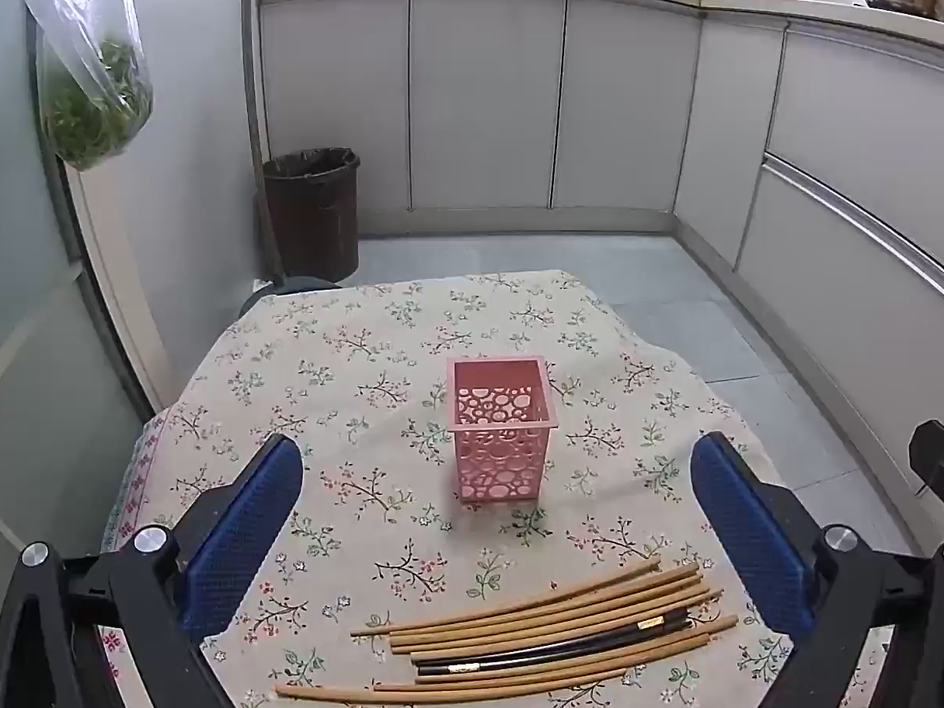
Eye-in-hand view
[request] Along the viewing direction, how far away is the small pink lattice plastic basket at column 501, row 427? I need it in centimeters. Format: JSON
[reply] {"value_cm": 32.4}
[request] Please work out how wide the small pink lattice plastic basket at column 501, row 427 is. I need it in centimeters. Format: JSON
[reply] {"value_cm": 7.2}
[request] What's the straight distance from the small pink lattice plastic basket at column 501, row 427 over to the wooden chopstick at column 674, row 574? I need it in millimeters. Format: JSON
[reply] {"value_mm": 183}
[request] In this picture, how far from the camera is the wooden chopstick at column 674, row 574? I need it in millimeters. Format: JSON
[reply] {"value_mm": 311}
